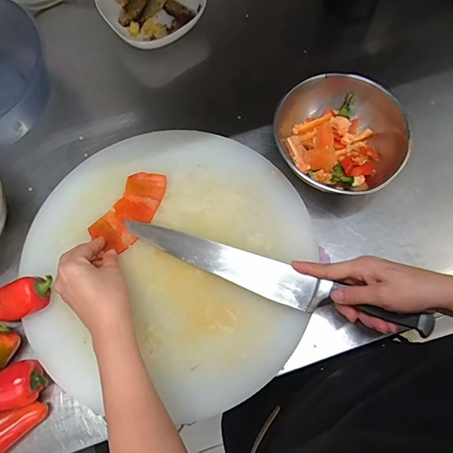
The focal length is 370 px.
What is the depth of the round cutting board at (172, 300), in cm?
46.9
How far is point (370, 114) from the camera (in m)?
0.45
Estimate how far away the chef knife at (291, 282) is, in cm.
43.4
